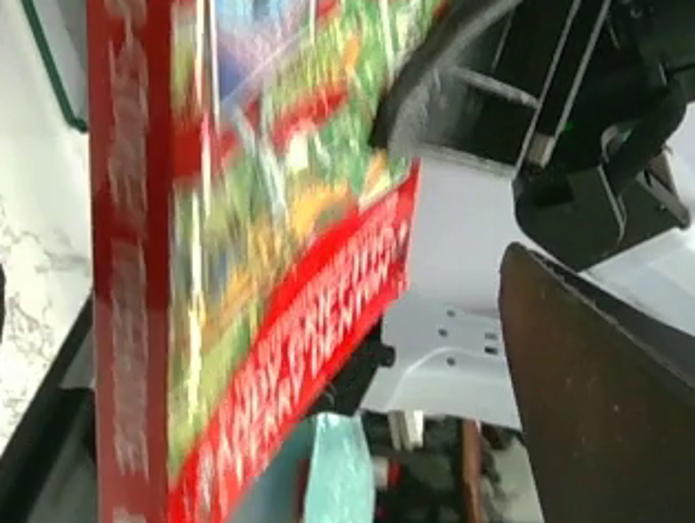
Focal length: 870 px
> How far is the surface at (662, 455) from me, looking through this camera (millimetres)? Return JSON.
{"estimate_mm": 95}
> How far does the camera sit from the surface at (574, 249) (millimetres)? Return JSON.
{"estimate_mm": 389}
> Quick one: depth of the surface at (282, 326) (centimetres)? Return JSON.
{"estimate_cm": 18.5}
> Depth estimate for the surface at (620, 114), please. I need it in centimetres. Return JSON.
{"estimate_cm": 36.0}
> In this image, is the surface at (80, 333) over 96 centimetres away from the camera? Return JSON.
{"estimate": false}
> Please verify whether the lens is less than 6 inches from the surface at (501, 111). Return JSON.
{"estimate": false}
